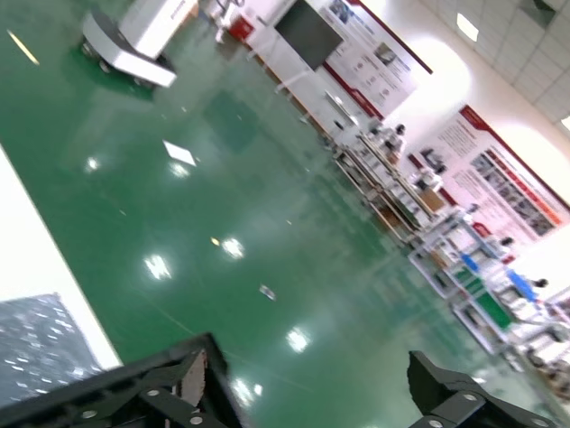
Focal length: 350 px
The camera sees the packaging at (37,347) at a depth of 0.5 meters.
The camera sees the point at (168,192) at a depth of 2.3 meters.
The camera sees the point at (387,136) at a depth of 6.4 meters.
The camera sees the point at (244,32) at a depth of 7.2 meters.
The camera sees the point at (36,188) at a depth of 1.6 meters.
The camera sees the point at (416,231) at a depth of 5.9 meters.
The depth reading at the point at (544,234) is 5.7 meters.
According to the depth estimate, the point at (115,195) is 1.9 meters from the camera.
